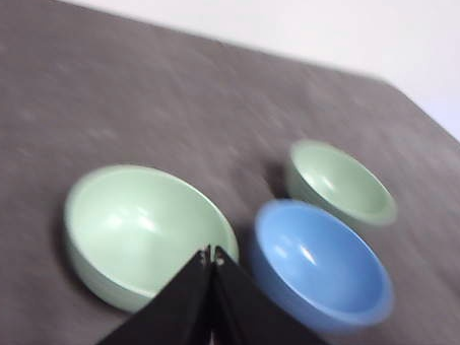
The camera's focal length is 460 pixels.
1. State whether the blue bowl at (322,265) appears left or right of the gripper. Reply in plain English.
From what I can see, right.
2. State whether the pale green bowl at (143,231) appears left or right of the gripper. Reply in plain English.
From what I can see, left.
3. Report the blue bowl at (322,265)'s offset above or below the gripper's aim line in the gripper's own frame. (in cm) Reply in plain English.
You need 19.3 cm down.
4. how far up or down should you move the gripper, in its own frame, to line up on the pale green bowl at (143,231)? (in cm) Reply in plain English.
It's 13.0 cm down.
